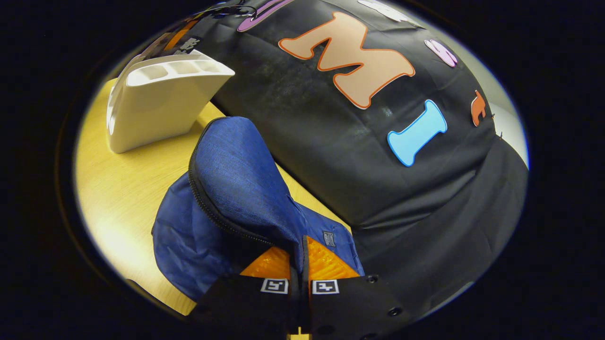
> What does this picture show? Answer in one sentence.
A robot gripper with orange fingertips is at a dark blue fabric item on a wooden surface, beside a white object and a black cloth with colourful letters.
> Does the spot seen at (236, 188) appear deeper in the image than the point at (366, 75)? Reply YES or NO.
NO
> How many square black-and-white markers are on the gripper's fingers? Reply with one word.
Two
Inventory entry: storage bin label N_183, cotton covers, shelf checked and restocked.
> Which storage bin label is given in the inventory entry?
The storage bin label is N_183.
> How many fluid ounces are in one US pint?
There are 16 US fluid ounces in one US pint.
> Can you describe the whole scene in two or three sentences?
Seen through a round wide-angle lens, a light wooden surface holds a white object with openings along its top and a dark blue fabric item. A black cloth decorated with colourful letter shapes covers much of the right side. The orange-tipped fingers of a gripper reach in from the bottom edge.
